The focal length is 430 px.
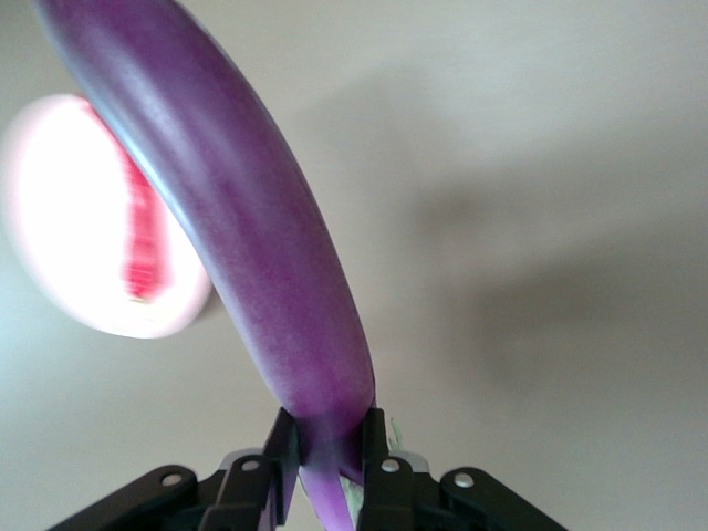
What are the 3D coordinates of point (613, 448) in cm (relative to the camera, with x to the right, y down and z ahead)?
(17.7, 12.3, 29.3)

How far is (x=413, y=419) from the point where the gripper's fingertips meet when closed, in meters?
0.192

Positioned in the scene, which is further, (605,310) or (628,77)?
(605,310)

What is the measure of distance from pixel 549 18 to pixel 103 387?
1.679 ft

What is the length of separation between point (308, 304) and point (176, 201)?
44mm

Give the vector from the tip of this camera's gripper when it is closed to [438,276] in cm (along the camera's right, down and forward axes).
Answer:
(6.6, -5.8, 13.3)

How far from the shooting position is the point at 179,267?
358 millimetres

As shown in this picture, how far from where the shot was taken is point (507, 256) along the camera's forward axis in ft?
0.911

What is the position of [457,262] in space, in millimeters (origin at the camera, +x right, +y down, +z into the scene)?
(68, -5, 290)

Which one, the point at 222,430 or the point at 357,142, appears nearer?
the point at 357,142

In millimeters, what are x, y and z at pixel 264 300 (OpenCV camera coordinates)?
(-25, 8, 118)

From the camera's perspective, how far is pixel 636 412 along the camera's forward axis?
28.1 cm

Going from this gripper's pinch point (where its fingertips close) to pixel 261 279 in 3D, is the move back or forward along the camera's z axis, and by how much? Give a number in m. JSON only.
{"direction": "back", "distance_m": 0.049}

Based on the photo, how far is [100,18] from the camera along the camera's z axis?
0.095m

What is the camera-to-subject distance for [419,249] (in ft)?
0.970

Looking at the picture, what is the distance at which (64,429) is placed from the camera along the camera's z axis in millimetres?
503

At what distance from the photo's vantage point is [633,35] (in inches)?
8.77

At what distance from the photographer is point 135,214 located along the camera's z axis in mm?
357

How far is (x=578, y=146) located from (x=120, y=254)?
367 millimetres

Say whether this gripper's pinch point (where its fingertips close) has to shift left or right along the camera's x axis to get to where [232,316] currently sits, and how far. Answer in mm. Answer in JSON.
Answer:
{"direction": "left", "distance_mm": 26}

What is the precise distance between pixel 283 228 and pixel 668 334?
26.1cm

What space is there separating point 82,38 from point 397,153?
0.677 feet

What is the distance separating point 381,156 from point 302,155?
0.058 m

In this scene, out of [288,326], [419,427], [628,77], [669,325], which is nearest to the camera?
[288,326]

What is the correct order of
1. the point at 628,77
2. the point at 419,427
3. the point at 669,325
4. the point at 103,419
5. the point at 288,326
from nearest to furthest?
the point at 288,326
the point at 628,77
the point at 669,325
the point at 419,427
the point at 103,419

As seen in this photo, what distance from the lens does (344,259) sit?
0.317m
